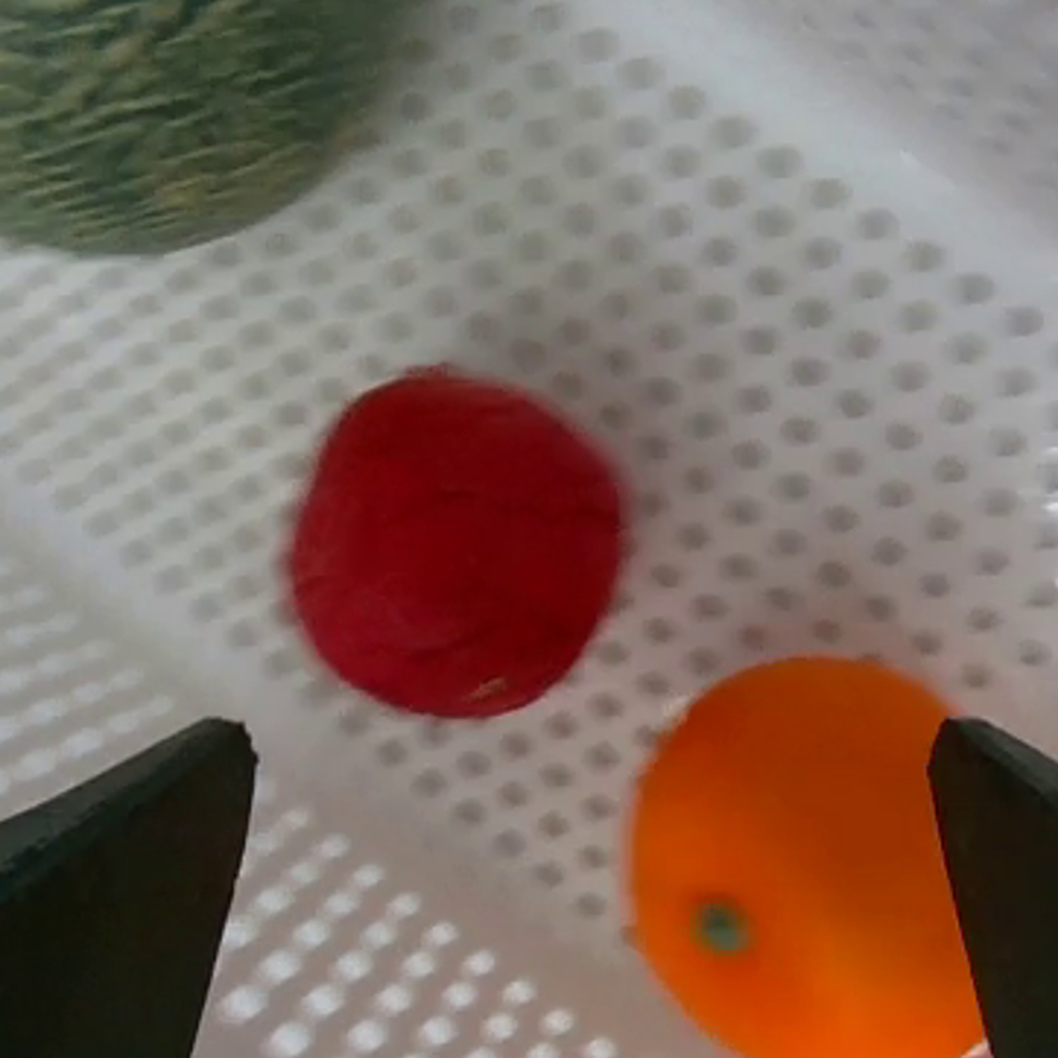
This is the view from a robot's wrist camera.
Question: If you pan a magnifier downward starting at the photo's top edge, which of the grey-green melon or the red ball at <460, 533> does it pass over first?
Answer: the grey-green melon

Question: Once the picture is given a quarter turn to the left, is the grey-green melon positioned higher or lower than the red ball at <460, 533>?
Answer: lower

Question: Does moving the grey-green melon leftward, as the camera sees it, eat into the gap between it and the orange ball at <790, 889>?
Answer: no

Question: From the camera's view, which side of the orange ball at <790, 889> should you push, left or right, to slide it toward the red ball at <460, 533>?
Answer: right

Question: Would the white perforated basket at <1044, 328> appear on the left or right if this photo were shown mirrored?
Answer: left

